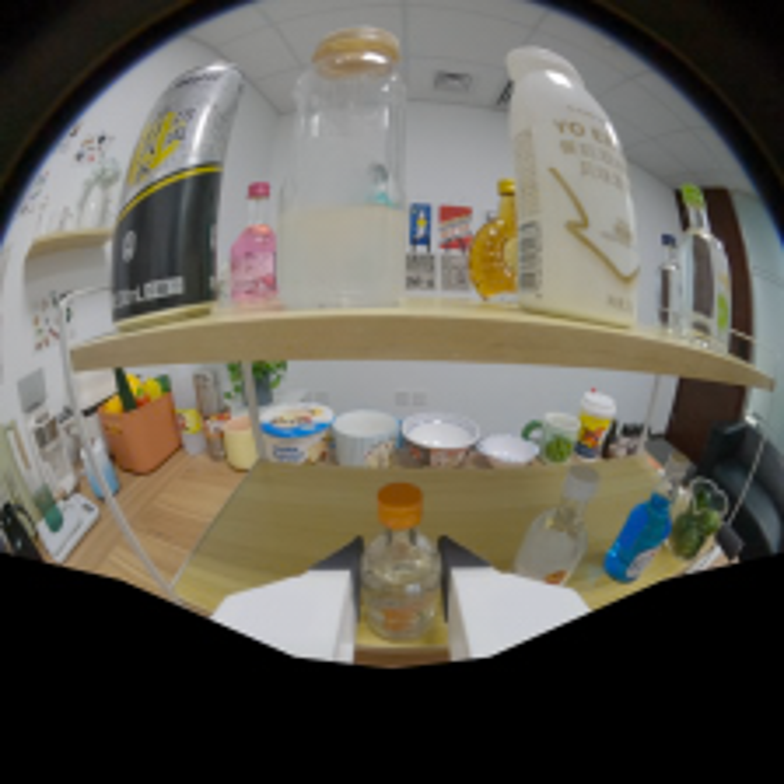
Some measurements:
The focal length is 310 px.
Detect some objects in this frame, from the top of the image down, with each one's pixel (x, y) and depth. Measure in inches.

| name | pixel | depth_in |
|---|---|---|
| yellow glass bottle | [495, 246] | 7.0 |
| pink bottle | [253, 253] | 7.2 |
| white cup | [369, 439] | 20.2 |
| orange basket | [141, 439] | 18.2 |
| white bowl | [432, 439] | 22.6 |
| white bowl | [498, 449] | 23.0 |
| clear glass bottle | [554, 544] | 4.9 |

